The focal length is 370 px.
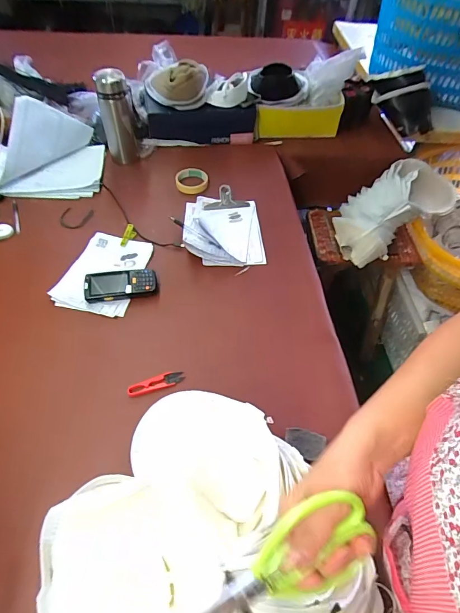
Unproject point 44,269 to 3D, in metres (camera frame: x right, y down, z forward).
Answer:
(-0.424, -0.084, 0.846)

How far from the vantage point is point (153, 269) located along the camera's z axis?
2.633 ft

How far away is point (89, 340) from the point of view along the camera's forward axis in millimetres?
709

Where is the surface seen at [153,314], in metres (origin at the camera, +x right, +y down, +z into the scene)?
(-0.153, 0.016, 0.735)

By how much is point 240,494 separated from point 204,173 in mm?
827

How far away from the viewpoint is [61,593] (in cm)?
36.4

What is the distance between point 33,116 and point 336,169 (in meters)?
0.88

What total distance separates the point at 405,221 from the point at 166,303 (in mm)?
750

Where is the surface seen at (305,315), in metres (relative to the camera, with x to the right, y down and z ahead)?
(0.155, 0.018, 0.758)

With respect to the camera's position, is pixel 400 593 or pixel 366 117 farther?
pixel 366 117

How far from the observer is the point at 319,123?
3.596 ft

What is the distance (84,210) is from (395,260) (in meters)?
0.90

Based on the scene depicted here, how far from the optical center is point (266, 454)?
0.49 m

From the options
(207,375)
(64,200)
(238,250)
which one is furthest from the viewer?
(64,200)

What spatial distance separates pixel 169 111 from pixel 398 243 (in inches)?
30.72

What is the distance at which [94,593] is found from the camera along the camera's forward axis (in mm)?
368

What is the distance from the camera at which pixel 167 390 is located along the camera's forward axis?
663 mm

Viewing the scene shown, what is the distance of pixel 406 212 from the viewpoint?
3.312ft

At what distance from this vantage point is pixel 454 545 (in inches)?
9.05

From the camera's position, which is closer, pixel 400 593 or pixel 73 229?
pixel 400 593

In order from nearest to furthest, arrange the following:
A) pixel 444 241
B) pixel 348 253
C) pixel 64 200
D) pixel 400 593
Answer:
pixel 400 593 → pixel 64 200 → pixel 348 253 → pixel 444 241

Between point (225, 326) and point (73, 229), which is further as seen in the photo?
point (73, 229)

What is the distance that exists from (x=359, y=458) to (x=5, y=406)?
0.60 meters
